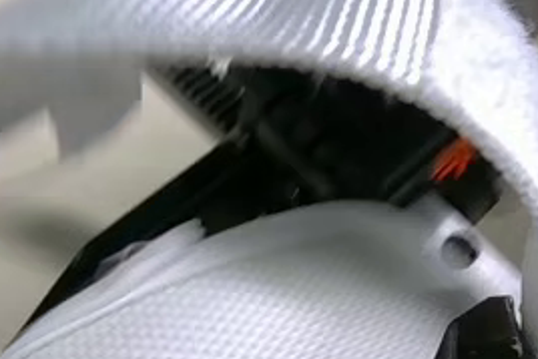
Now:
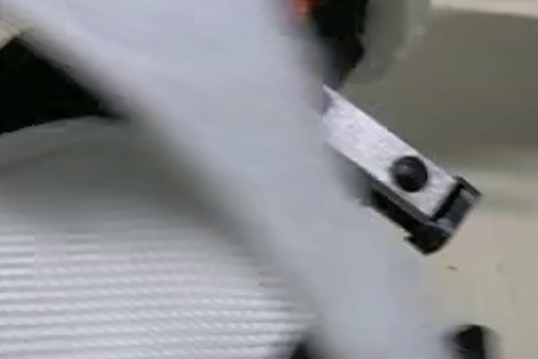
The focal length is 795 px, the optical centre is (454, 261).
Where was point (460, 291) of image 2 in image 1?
out of view
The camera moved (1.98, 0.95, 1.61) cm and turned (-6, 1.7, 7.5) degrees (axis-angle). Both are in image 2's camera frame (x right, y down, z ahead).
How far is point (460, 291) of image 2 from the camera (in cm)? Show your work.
In image 1: out of view, so can't triangulate
Estimated depth ~ 18.6 cm
